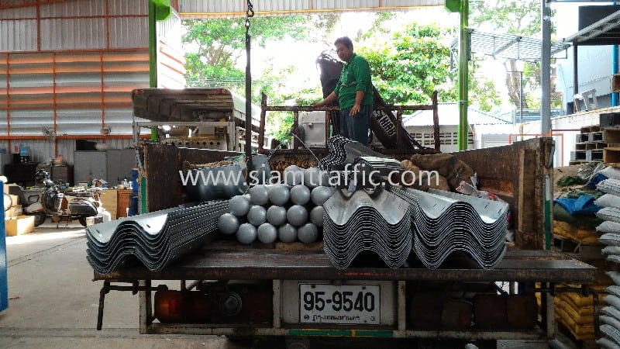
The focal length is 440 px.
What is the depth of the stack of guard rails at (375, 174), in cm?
268.5
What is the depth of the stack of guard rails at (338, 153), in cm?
371.5
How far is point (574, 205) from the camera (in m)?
3.539
